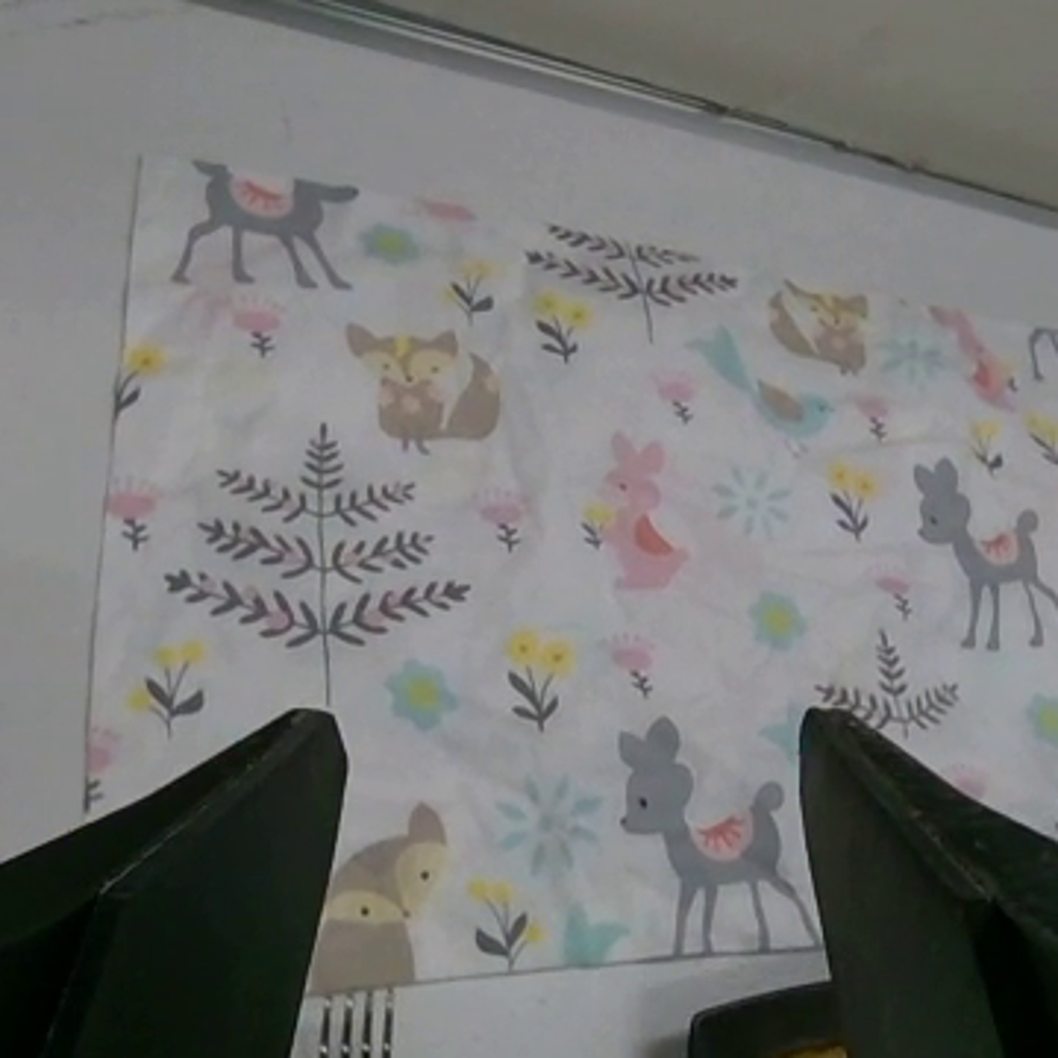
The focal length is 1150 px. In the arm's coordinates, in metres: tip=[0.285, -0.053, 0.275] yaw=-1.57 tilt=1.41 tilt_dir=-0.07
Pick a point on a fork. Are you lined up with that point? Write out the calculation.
Fork: pixel (354, 1030)
Spot straight below the gripper: (299, 1034)
Error right in the image ~ 0.018 m
Error up in the image ~ 0.003 m
Image right, in the arm's axes = (cos(yaw), sin(yaw)) = (cos(-1.57), sin(-1.57)) = (0.001, -1.000)
Image up, in the arm's axes = (-sin(yaw), cos(yaw)) = (1.000, 0.001)
Move = error right * image right + error up * image up = 0.018 * (0.001, -1.000) + 0.003 * (1.000, 0.001) = (0.003, -0.018) m
New position = tip + move = (0.285, -0.053) + (0.003, -0.018) = (0.288, -0.071) m
Length of the move = sqrt(0.003**2 + (-0.018)**2) = 0.018 m
Lined up (within 0.02 m)? 0.018 < 0.02, so yes
